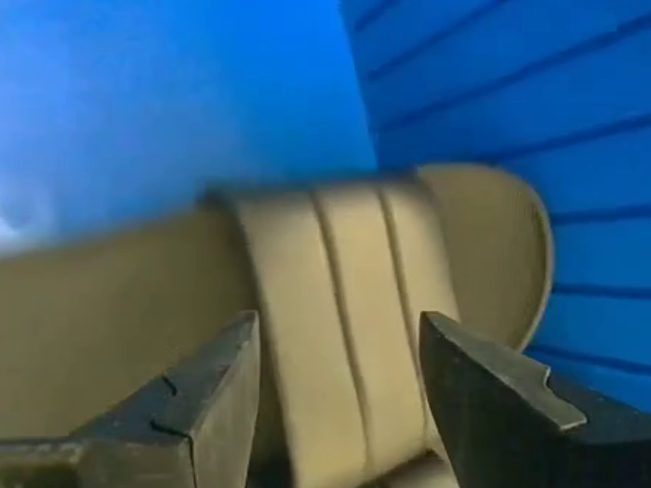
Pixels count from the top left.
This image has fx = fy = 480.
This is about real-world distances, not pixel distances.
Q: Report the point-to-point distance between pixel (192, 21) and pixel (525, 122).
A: Close to 173 mm.
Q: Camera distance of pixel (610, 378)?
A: Roughly 203 mm.
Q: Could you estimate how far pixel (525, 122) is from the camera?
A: It's roughly 209 mm from the lens.
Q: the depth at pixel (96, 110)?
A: That's 229 mm.
